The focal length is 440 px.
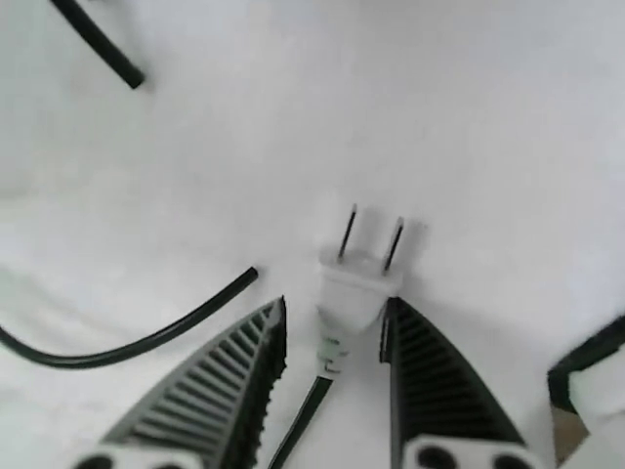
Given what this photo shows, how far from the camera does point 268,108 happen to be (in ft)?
0.376

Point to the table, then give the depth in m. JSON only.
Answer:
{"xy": [470, 106], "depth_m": 0.109}

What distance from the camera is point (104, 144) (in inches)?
4.93

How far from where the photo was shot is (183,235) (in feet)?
0.441

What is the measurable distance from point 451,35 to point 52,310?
5.86 inches

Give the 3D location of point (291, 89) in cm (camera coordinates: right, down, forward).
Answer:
(-0.3, -3.6, 11.2)

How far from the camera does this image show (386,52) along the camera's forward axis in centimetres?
10.6

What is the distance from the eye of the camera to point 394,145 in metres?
0.114

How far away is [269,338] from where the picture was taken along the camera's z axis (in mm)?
110

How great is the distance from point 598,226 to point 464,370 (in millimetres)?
55

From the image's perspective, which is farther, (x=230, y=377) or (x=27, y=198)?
(x=27, y=198)

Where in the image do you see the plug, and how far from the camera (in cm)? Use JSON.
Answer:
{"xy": [353, 286], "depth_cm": 13.0}

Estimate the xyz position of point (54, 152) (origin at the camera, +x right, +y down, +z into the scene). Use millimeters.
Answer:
(-73, -23, 129)

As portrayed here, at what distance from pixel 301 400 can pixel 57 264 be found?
0.093 metres

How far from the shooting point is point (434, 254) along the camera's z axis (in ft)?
0.412

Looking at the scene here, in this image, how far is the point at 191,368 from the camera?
3.89 inches

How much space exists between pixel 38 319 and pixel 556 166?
168 mm
